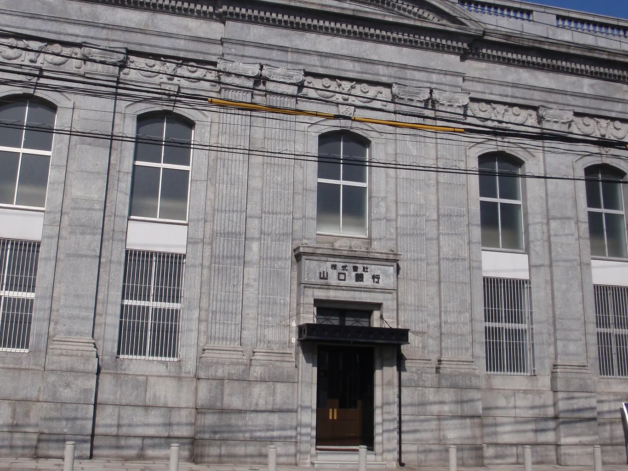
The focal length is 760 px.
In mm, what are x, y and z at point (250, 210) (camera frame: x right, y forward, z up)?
(-1708, 20341, 674)

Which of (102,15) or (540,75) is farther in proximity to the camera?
(540,75)

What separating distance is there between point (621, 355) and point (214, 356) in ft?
40.7

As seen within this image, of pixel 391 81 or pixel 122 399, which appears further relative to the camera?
pixel 391 81

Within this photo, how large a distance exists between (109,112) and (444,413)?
39.2ft

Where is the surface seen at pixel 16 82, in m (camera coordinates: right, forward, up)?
(-7.15, 17.91, 3.69)

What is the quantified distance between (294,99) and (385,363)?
7.63m

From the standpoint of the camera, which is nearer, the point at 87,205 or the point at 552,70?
the point at 87,205

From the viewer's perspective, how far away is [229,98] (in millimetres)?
20734

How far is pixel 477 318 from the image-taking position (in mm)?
21948

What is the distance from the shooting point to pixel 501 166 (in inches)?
936

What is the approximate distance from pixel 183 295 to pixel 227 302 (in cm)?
124

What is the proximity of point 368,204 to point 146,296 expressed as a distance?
6.69 m

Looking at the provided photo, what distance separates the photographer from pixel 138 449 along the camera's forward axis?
1855 cm

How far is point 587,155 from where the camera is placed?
24188mm

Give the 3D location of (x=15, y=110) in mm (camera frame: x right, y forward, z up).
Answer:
(-7930, 19803, 3324)

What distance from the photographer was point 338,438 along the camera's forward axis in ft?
66.1

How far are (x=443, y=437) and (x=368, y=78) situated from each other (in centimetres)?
1012

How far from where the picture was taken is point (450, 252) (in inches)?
852

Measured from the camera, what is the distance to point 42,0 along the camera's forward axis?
1990cm

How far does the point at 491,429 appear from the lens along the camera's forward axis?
21280 mm
